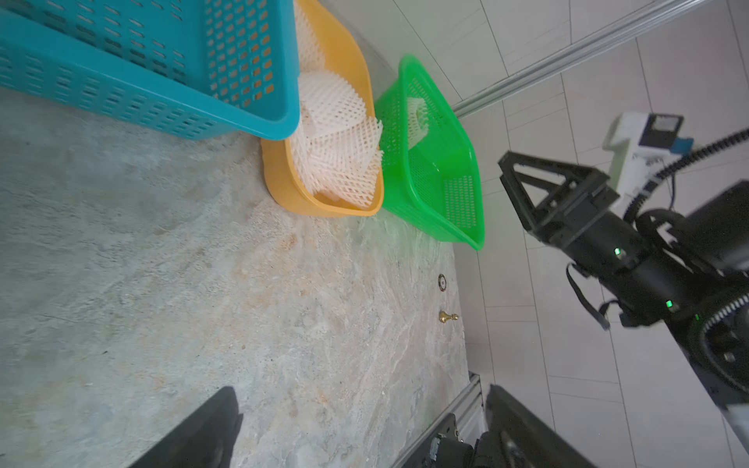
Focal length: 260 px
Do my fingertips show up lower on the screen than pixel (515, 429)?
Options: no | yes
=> no
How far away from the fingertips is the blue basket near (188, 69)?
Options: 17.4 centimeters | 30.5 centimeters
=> 30.5 centimeters
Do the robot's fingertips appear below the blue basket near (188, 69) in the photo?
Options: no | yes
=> yes
